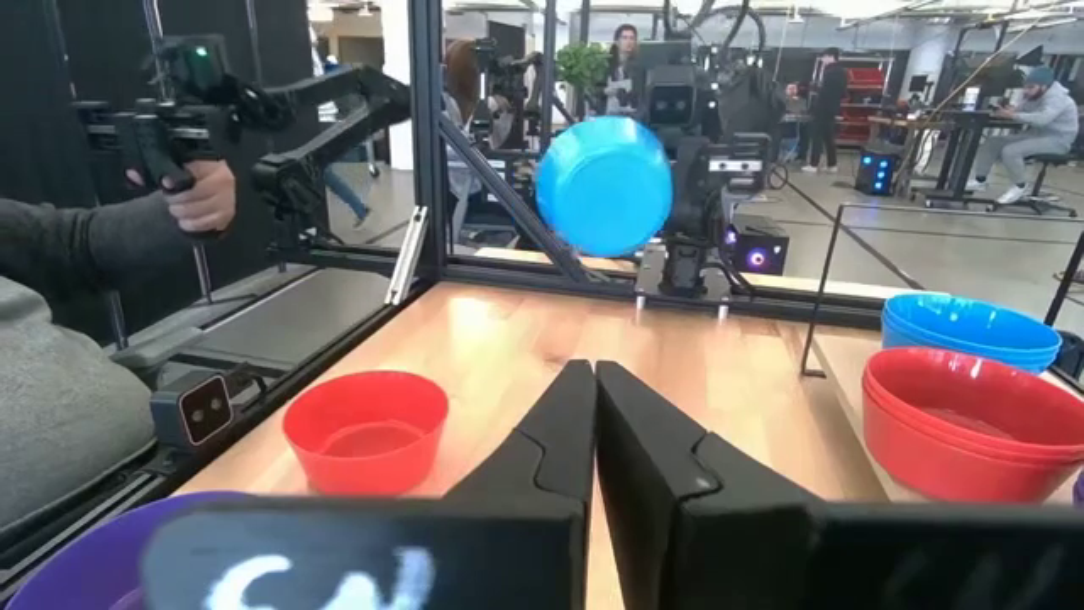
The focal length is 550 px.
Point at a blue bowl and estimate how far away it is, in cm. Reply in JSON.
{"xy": [603, 170], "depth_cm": 52.1}
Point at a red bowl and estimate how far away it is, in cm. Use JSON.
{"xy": [973, 397], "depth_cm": 39.1}
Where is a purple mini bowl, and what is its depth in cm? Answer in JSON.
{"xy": [88, 578], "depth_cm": 27.4}
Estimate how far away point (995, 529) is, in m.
0.034
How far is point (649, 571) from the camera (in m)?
0.070
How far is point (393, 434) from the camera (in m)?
0.445
